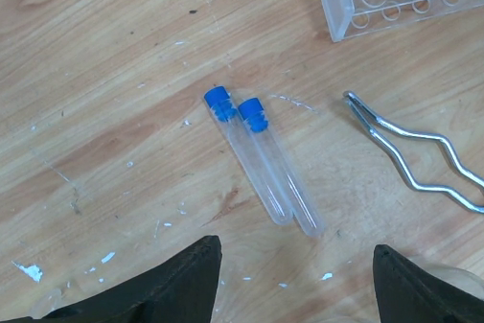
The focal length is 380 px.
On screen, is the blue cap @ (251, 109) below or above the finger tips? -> Above.
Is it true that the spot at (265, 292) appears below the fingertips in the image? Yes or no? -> Yes.
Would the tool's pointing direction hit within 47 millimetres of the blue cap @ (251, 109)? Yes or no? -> Yes.
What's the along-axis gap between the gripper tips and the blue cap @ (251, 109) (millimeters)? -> 90
